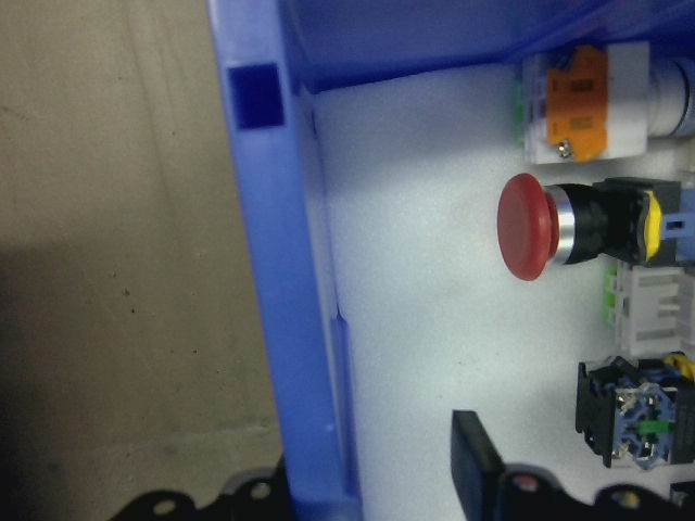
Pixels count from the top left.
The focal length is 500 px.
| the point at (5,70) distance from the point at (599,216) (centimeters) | 23.8 |
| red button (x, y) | (527,227) |
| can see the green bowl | no |
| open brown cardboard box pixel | not found |
